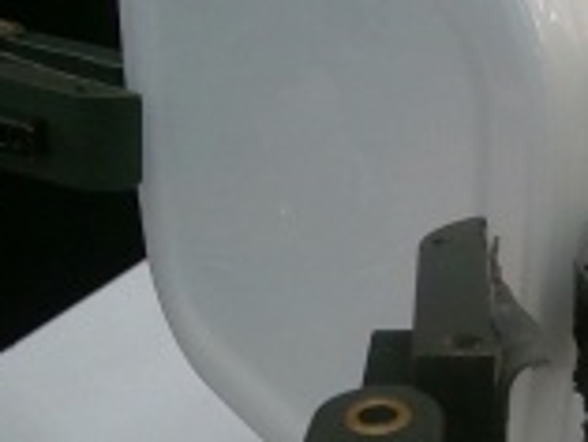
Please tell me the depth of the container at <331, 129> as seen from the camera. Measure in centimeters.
16 centimeters
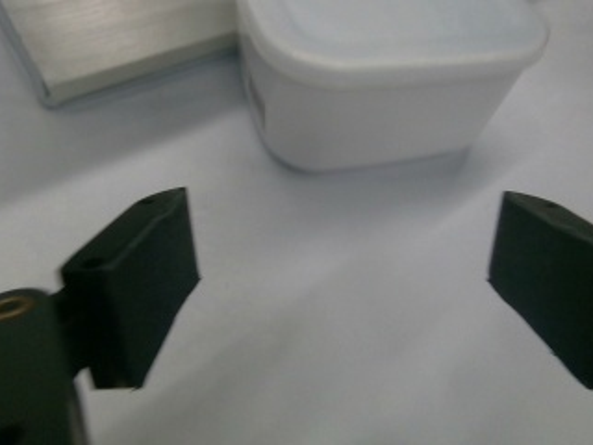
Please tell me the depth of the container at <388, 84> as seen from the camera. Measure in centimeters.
14 centimeters
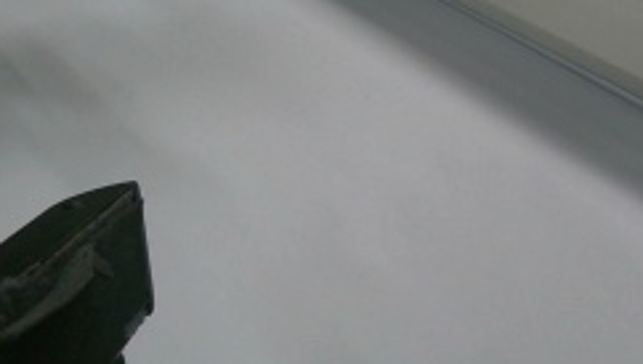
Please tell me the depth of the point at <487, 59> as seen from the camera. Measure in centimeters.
29 centimeters
